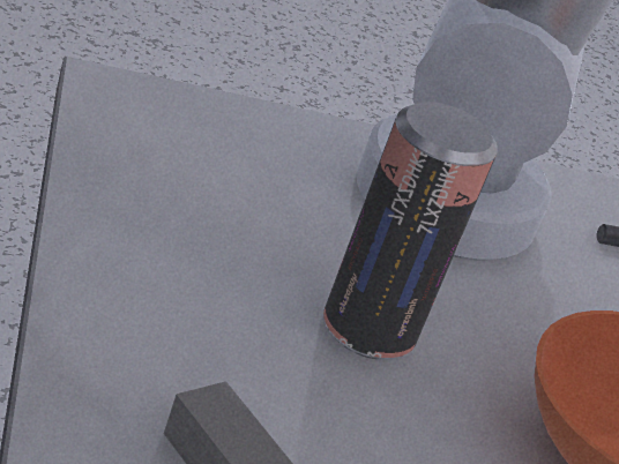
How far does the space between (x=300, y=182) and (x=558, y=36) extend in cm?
18.3

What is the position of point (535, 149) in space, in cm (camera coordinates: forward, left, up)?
(84.4, -12.9, 4.7)

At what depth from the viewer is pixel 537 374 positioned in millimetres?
738

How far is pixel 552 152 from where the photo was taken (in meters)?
2.430

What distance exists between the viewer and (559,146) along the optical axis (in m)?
2.457

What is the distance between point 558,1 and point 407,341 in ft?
0.676

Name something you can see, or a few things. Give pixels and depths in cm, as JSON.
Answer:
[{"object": "block", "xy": [236, 459], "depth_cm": 65.6}, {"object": "can", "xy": [409, 229], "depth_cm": 73.4}]

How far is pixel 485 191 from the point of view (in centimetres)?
88.9

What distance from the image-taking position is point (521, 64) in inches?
32.31

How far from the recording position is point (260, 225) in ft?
2.808

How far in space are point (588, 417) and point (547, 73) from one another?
0.190 metres

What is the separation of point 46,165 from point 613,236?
359mm

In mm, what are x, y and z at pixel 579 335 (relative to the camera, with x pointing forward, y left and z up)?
(794, -145, -55)

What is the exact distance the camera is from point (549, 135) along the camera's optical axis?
32.99 inches

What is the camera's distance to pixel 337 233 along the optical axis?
2.862 ft
